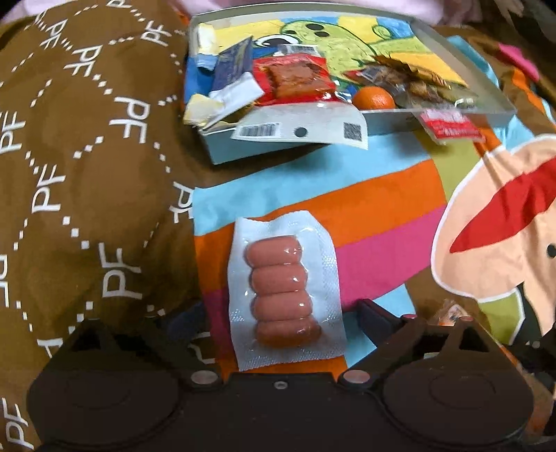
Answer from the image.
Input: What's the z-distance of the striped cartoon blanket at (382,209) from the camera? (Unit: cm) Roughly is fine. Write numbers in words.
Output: seventeen centimetres
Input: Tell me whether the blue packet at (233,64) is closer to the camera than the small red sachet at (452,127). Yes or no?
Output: no
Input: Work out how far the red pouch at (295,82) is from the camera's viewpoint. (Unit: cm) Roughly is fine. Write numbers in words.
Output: sixteen centimetres
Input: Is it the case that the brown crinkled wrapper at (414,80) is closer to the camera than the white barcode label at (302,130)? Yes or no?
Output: no
